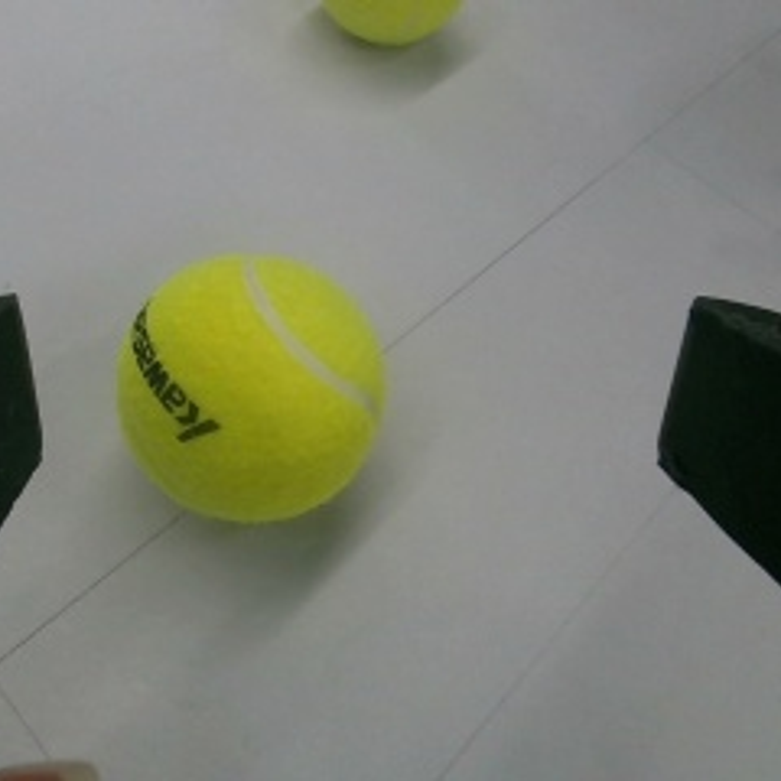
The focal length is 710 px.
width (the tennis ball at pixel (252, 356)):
6 cm
